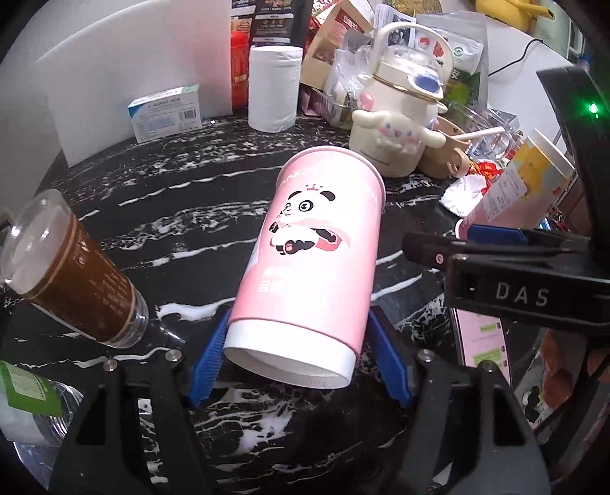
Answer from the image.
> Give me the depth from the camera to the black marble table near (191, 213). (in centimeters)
22.7 cm
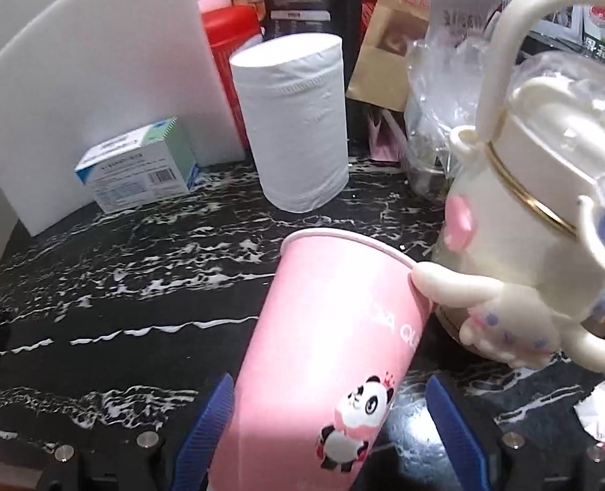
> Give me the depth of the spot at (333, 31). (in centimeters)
23.0 cm
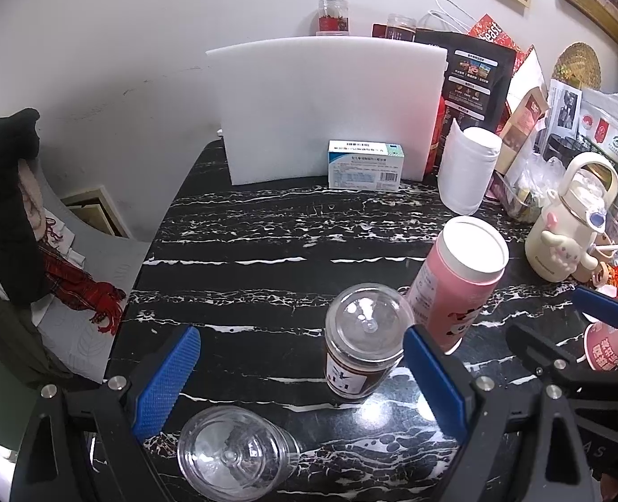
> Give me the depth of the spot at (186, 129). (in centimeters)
62.7 cm
